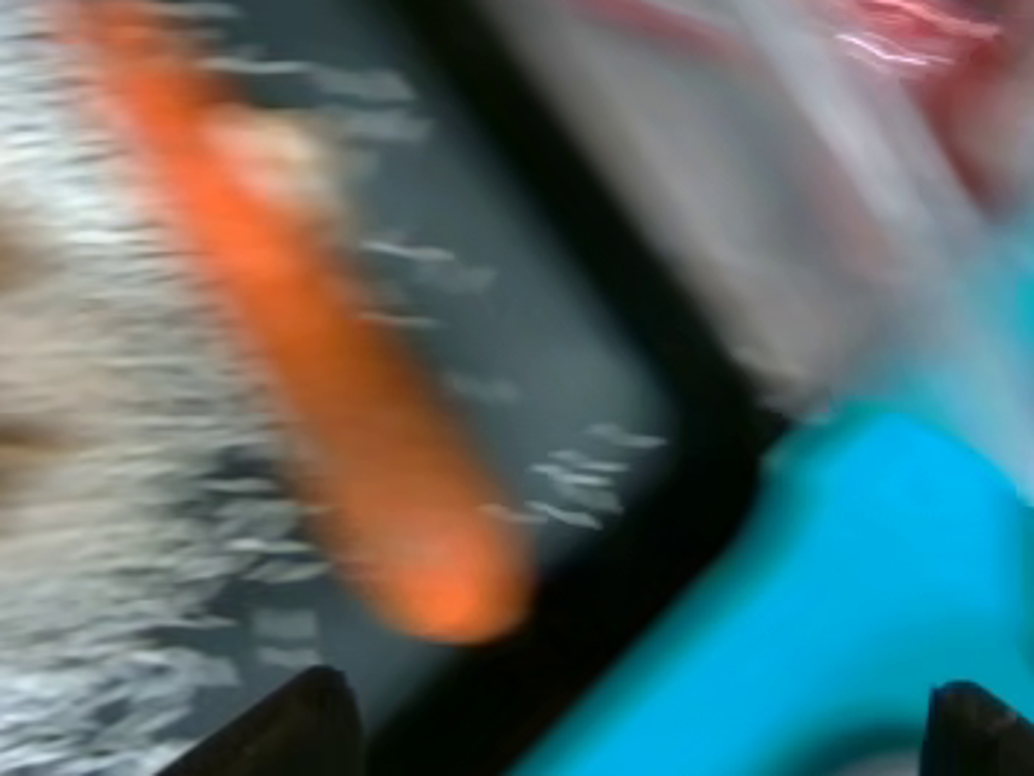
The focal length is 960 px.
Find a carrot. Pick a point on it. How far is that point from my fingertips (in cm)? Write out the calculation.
Where the fingertips would meet: pixel (634, 717), depth ~ 9.5 cm
Carrot: pixel (291, 393), depth ~ 18.1 cm
Ahead = object depth - fingertip depth = 18.1 - 9.5 = 8.6 cm
Right of the fingertips ~ -6.6 cm
Down from the fingertips ~ -3.1 cm
Total distance = sqrt(ahead**2 + right**2 + down**2) = sqrt(8.6**2 + (-6.6)**2 + (-3.1)**2) = 11.3 cm
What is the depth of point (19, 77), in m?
0.153
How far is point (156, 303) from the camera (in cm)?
16.7
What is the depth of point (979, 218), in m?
0.237
